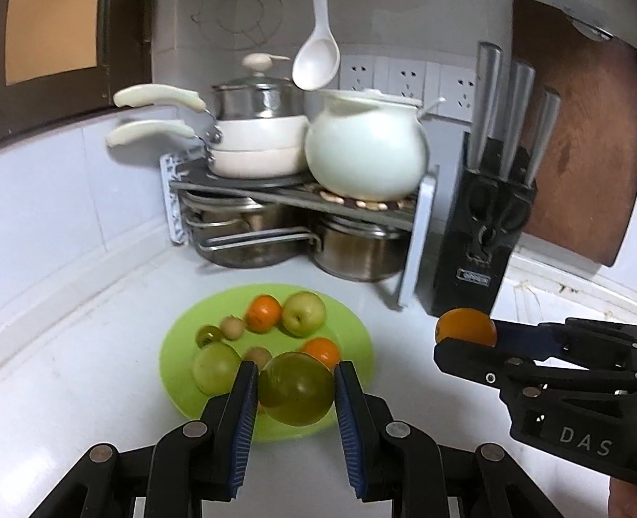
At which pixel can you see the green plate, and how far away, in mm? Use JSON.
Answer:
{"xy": [353, 352], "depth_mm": 320}

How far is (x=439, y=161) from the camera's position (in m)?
0.496

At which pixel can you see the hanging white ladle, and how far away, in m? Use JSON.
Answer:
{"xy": [316, 62], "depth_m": 0.395}

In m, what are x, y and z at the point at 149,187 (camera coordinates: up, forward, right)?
(0.125, 0.469, -0.277)

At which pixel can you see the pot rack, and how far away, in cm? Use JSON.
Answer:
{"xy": [299, 197], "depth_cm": 39.3}

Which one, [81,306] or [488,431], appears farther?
[81,306]

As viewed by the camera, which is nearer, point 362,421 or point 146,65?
point 362,421

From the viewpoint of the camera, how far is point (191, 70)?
0.455 meters

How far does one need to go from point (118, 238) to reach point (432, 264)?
20.49 inches

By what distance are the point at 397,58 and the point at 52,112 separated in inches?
21.39

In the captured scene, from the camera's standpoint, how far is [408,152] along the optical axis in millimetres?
333

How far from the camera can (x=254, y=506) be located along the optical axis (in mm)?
183

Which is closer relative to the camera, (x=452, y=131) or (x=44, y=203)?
(x=44, y=203)

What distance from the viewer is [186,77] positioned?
1.500ft

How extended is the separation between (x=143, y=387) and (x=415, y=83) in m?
0.565

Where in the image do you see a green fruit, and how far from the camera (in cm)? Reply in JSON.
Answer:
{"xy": [297, 388], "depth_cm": 10.3}

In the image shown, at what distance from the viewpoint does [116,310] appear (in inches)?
14.61

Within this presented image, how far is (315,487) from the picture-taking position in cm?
20.2

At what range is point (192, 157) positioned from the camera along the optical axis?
1.617 ft

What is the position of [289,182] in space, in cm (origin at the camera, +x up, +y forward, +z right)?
(10.3, 41.8, -3.7)

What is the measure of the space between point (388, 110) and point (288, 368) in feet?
0.988
